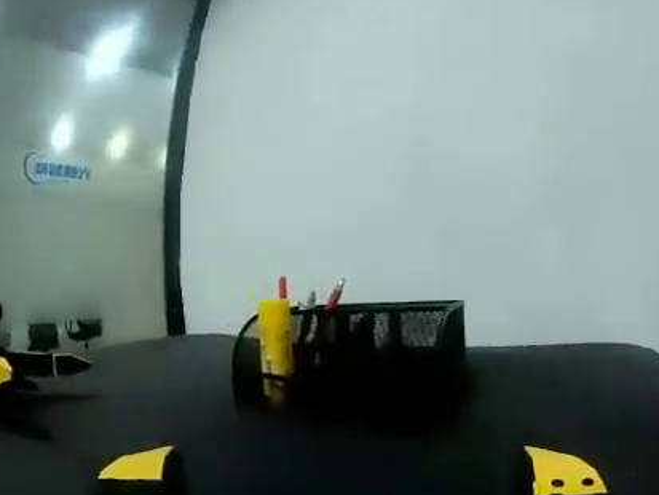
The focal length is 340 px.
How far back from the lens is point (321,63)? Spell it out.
seventy-eight centimetres
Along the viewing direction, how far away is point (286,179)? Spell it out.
eighty-one centimetres
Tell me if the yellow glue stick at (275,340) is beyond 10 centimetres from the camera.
yes
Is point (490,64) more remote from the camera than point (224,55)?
no
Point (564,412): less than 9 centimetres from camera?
no
